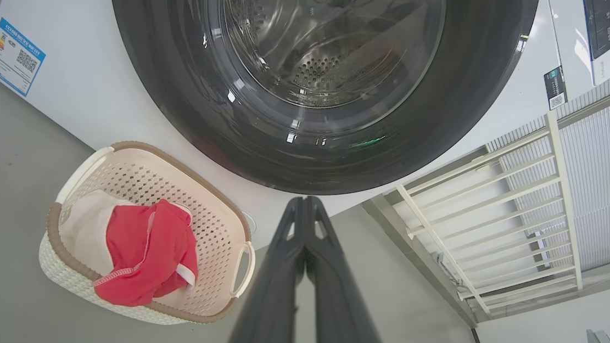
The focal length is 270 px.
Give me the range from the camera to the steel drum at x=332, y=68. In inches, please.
16.9 in
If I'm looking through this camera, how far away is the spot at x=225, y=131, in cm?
45.2 cm
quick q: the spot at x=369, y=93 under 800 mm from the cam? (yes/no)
yes
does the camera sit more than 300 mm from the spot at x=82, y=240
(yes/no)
yes
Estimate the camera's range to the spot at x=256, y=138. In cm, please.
45.7 cm
